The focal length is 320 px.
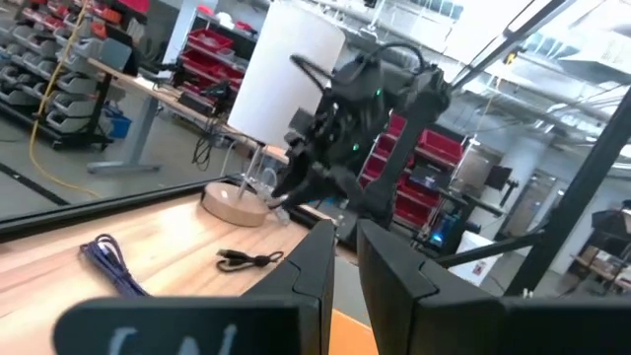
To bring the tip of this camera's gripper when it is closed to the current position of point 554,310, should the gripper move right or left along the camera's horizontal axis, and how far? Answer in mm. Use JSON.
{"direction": "right", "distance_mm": 16}

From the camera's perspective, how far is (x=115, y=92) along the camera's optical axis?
283.1 centimetres

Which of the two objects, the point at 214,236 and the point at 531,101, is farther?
the point at 531,101

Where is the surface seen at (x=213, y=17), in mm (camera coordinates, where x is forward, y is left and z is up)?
(4871, 1608, 2507)

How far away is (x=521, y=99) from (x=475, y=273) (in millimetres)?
2541

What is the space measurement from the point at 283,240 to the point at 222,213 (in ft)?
0.441

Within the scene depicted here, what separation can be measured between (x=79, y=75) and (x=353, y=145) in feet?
9.254

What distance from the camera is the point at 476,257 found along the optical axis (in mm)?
712

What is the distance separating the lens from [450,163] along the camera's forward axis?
14.349ft

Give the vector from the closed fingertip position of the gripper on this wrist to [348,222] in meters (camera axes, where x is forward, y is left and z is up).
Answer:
(0.710, -0.068, -0.088)

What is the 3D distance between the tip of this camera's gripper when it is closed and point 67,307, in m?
0.323

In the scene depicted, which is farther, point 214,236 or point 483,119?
point 483,119

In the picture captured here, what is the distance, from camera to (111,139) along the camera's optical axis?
118.97 inches

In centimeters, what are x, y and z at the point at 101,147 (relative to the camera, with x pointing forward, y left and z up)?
(291.5, 199.9, 30.4)

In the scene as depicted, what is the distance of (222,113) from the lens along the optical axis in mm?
2419

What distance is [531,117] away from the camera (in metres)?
4.390

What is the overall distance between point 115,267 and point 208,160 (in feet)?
10.796

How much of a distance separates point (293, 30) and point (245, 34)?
4.828 m

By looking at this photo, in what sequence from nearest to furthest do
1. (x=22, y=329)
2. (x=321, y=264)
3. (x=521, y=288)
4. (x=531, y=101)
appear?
1. (x=321, y=264)
2. (x=22, y=329)
3. (x=521, y=288)
4. (x=531, y=101)

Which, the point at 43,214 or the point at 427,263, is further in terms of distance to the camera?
the point at 43,214

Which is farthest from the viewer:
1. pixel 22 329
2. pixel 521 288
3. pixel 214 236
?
pixel 521 288

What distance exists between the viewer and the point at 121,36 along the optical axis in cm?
226.4

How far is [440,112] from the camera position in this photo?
2.220 ft

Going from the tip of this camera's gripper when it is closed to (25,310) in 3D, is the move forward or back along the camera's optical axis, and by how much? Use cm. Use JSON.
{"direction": "forward", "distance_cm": 16.5}

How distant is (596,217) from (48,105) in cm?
641.4

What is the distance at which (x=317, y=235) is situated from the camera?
0.091 metres

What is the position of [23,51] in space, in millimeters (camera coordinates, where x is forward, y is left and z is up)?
(2478, 2308, 1007)
